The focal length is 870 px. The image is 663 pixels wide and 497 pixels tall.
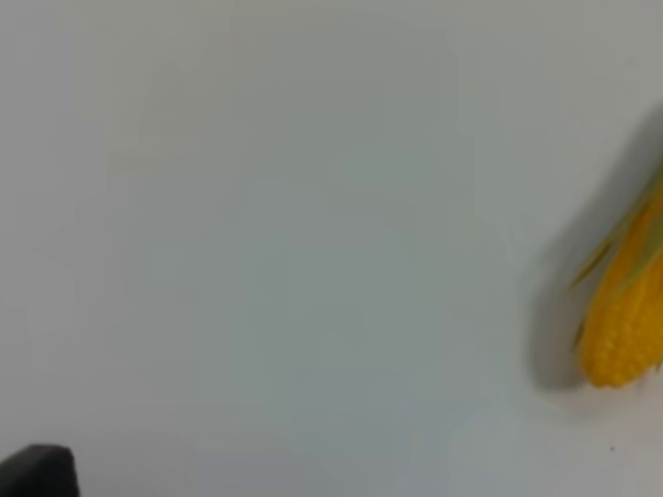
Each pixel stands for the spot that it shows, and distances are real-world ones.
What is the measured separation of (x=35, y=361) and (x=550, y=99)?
29.4 cm

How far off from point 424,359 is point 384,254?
0.196 ft

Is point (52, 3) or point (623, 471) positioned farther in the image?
point (52, 3)

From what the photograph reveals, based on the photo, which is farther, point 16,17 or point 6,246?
point 16,17

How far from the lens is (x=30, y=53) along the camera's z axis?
49.9 cm

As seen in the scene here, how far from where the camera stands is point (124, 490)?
1.257 ft

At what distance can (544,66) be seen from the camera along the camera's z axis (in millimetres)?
480

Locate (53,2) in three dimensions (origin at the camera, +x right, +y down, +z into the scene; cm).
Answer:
(-15.6, -13.9, 51.6)

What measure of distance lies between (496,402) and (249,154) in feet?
0.602

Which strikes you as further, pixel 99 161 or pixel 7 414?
pixel 99 161

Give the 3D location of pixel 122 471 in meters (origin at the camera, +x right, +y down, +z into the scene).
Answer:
(-0.091, 0.098, 0.388)

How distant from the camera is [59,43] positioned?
0.501 metres

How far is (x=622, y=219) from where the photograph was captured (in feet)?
1.327

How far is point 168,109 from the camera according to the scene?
480mm

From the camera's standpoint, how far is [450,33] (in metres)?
0.493

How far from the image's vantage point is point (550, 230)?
44.1 centimetres

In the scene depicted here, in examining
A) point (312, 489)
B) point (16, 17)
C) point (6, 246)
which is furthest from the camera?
point (16, 17)

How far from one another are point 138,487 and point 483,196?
0.721 ft

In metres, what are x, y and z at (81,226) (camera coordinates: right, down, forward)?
(-0.125, -0.011, 0.451)

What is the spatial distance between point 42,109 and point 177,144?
0.075 meters

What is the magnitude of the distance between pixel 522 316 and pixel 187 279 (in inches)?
6.53

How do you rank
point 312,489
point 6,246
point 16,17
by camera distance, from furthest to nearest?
point 16,17, point 6,246, point 312,489

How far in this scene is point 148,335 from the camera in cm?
42.2
